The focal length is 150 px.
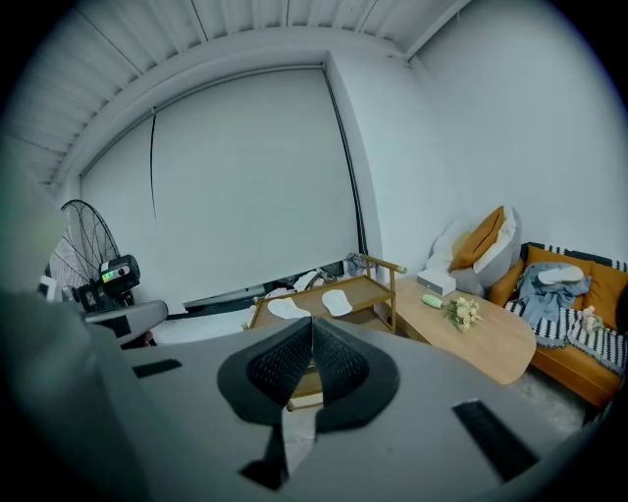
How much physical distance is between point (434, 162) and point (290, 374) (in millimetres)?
1575

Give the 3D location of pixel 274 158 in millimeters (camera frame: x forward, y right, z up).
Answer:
(951, -300, 661)

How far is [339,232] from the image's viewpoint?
1195 mm

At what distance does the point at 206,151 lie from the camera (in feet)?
2.706

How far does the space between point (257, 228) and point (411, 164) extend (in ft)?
4.125

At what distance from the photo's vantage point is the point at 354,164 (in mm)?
1026

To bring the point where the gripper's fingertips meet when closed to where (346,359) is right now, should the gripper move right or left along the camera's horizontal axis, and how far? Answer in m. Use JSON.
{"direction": "right", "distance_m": 0.023}

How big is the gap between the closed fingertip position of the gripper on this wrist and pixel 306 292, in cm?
70.3

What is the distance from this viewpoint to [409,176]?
93.2 cm

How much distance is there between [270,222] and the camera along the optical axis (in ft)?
3.417

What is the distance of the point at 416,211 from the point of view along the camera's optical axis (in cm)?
99.6

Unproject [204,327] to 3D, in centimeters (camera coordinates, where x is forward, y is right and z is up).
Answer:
(101.6, -96.1, -67.9)

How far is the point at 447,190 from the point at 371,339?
162.3 centimetres

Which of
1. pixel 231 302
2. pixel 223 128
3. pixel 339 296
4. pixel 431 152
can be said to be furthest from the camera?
pixel 231 302

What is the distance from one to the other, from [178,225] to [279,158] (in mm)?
918

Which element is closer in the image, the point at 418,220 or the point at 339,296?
the point at 339,296

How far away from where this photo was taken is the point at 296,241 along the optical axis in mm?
1123

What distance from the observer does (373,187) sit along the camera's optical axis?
0.898m

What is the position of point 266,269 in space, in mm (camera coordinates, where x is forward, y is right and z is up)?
(1107, -382, -151)

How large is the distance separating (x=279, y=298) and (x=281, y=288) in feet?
1.611

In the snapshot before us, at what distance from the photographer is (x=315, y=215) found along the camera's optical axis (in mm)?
1113

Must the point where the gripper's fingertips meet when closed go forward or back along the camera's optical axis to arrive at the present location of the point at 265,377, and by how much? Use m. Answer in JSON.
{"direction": "back", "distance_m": 0.049}

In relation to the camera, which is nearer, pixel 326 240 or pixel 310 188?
pixel 310 188

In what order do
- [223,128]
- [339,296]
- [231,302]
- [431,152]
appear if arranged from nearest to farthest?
[339,296], [223,128], [431,152], [231,302]

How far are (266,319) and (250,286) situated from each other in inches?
23.06

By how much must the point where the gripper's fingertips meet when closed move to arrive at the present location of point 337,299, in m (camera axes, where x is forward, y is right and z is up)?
(0.519, 0.100, -0.166)
